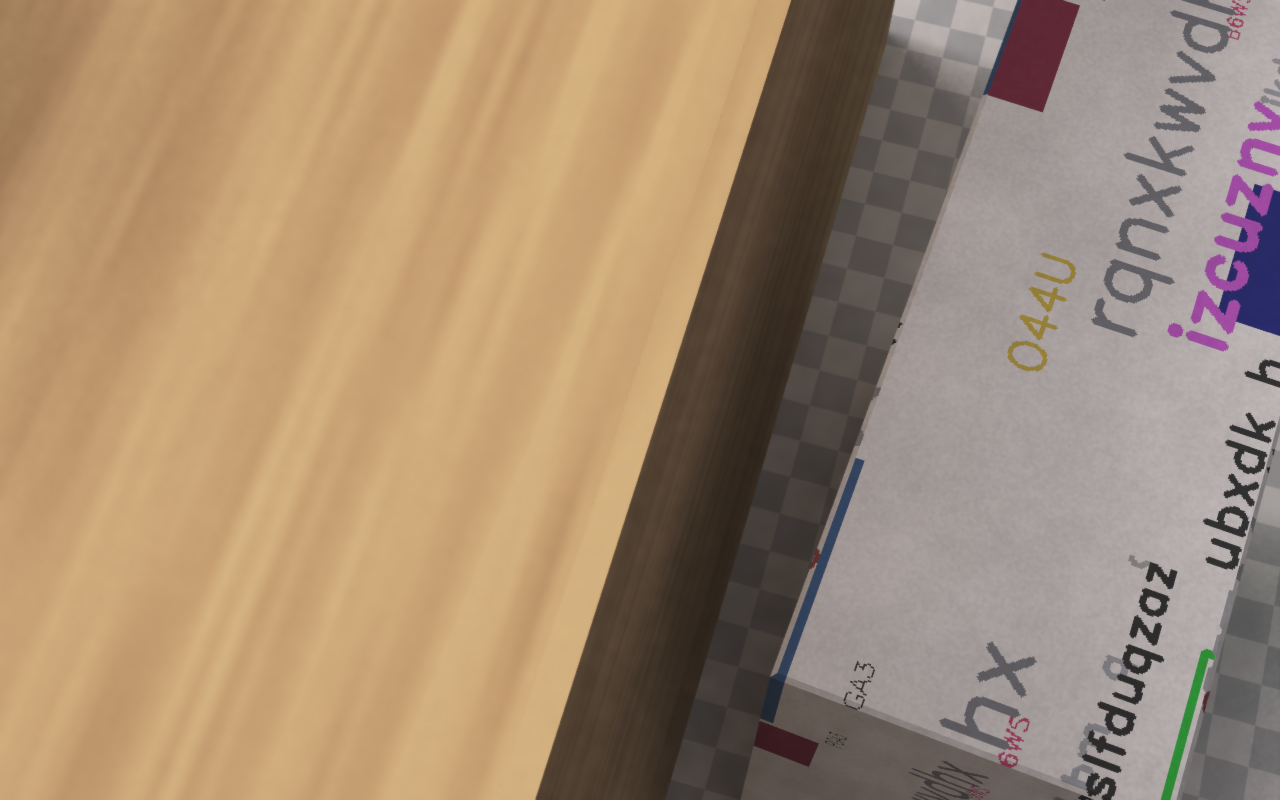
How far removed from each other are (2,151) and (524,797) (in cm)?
10.4

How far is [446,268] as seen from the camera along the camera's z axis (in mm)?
203

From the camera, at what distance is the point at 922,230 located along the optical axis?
515 millimetres

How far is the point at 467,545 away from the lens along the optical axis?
190mm

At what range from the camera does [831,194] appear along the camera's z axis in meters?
0.46

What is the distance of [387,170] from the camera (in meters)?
0.21

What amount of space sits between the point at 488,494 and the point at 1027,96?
136 millimetres

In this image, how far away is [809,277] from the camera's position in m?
0.46

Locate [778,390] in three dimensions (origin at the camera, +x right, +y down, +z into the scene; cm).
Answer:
(3.8, -0.3, 46.0)

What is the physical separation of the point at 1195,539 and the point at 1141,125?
2.81 inches

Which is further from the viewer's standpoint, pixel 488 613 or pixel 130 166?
pixel 130 166

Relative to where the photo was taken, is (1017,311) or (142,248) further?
(1017,311)

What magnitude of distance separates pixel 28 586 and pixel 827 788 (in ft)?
0.54

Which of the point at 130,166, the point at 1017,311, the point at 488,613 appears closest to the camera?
the point at 488,613

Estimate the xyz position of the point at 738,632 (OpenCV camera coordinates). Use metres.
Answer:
(0.027, 0.065, 0.470)

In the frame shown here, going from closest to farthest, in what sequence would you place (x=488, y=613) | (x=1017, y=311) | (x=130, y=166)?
(x=488, y=613) < (x=130, y=166) < (x=1017, y=311)

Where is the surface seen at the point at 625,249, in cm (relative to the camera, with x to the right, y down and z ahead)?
(-0.2, -1.8, 20.3)

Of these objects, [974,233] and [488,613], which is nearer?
[488,613]

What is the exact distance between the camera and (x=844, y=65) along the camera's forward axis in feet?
1.18

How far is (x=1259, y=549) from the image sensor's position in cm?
47.6

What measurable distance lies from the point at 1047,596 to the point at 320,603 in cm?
11.4

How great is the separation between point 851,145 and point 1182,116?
8.57 inches

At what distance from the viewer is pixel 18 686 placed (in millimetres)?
185
